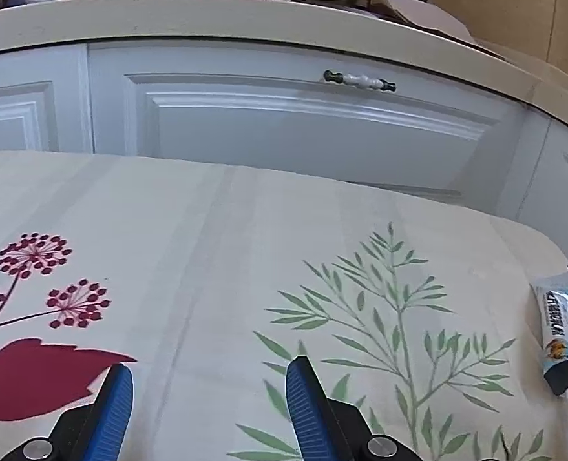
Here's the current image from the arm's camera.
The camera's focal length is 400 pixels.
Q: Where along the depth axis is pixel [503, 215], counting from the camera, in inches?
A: Around 31.3 inches.
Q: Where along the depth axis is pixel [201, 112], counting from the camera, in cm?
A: It's about 55.0 centimeters away.
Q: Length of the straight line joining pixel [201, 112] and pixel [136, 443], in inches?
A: Around 19.3 inches.
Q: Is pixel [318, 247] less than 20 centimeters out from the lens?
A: Nope
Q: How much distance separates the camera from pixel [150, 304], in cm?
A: It's 21.6 centimeters away.
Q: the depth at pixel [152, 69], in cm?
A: It's roughly 49.6 centimeters from the lens.
